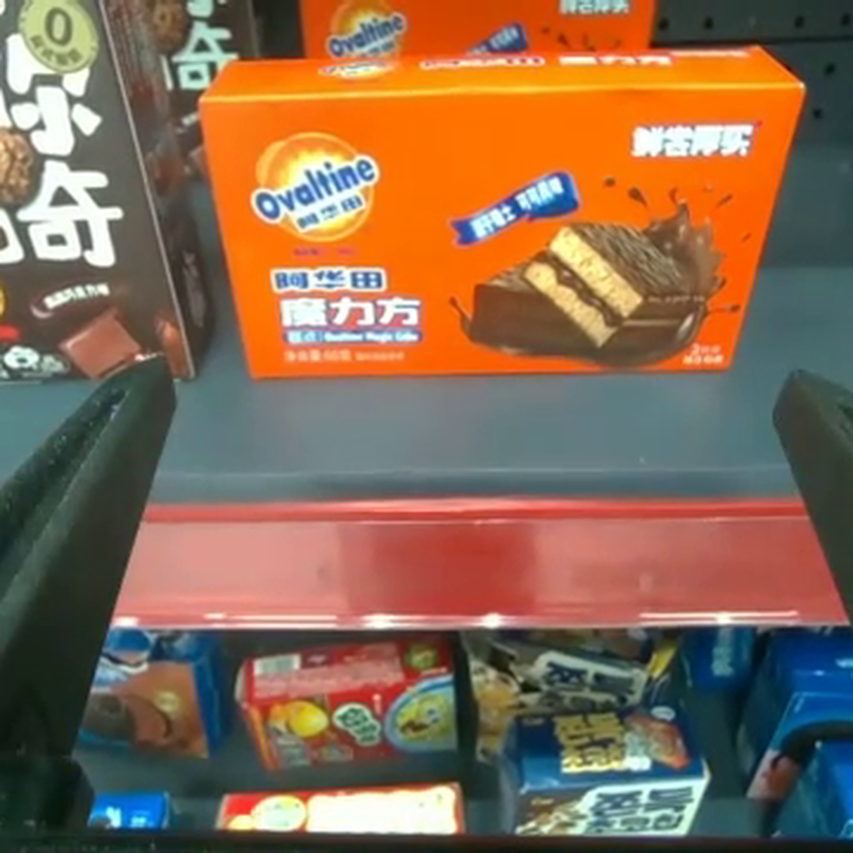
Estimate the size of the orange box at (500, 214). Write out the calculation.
Physical size ≈ 17.2 cm
Edges: (222, 222), (771, 207)
Size in pixels = √((771 - 222)² + (222 - 207)²) = 549 px
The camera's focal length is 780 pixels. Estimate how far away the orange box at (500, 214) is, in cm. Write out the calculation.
Depth = focal length · physical size / size in pixels = 780 · 17.2 / 549 = 24.4 cm
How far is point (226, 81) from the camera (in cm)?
23.6
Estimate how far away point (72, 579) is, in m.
0.09
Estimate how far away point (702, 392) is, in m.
0.27
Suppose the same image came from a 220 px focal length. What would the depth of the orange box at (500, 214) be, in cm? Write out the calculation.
Depth = focal length · physical size / size in pixels = 220 · 17.2 / 549 = 6.9 cm
